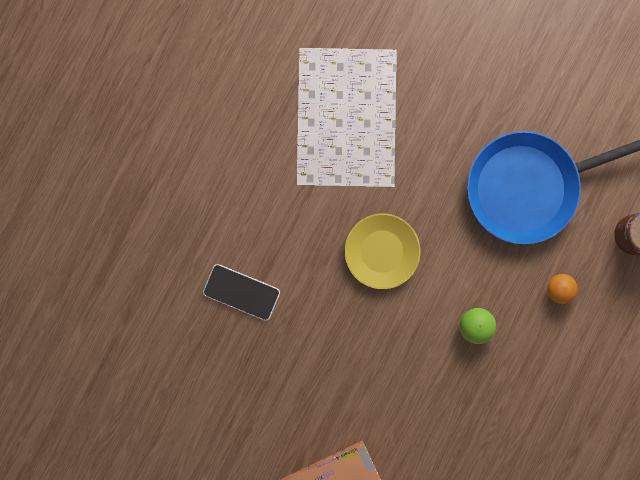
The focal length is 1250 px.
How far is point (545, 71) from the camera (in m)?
2.700
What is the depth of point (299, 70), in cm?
269.9
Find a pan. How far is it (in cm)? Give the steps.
Location: (529, 185)
Endpoints: (548, 238), (555, 141)
Apparent size = √((555 − 548)² + (238 − 141)²) = 97 px
Real size ≈ 20.6 cm
Distance from the camera = focal length × real size / apparent size = 1250 × 20.6 / 97 = 265.5 cm
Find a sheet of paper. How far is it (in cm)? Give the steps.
Location: (346, 117)
Endpoints: (345, 185), (348, 49)
Apparent size = √((348 − 345)² + (185 − 49)²) = 136 px
Real size ≈ 29.5 cm
Distance from the camera = focal length × real size / apparent size = 1250 × 29.5 / 136 = 271.1 cm
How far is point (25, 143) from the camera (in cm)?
269.2
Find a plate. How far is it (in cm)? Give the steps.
Location: (382, 251)
Endpoints: (345, 251), (419, 251)
Apparent size = 419 − 345 = 74 px
Real size ≈ 15.8 cm
Distance from the camera = focal length × real size / apparent size = 1250 × 15.8 / 74 = 266.9 cm
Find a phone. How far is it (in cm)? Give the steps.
Location: (241, 292)
Endpoints: (208, 278), (274, 306)
Apparent size = √((274 − 208)² + (306 − 278)²) = 72 px
Real size ≈ 15.4 cm
Distance from the camera = focal length × real size / apparent size = 1250 × 15.4 / 72 = 267.4 cm
